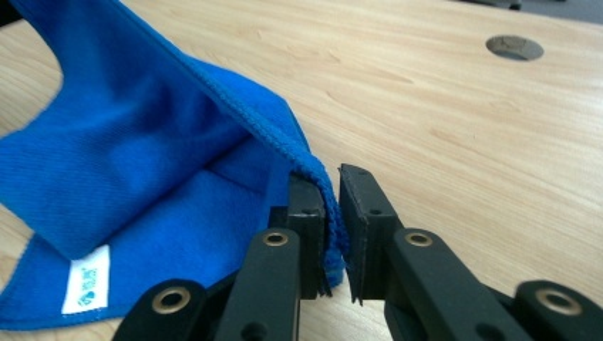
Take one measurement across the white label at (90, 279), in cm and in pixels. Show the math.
True size ≈ 2.2 cm
Endpoints: (68, 279), (108, 279)
Size in pixels = 108 - 68 = 40 px
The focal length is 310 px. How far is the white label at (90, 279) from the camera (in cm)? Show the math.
Depth = focal length × true size / size in pixels = 310 × 2.2 / 40 = 17.1 cm
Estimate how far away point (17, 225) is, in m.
0.195
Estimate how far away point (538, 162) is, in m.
0.204
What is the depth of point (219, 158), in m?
0.212
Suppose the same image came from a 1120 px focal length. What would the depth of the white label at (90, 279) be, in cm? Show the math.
Depth = focal length × true size / size in pixels = 1120 × 2.2 / 40 = 61.6 cm
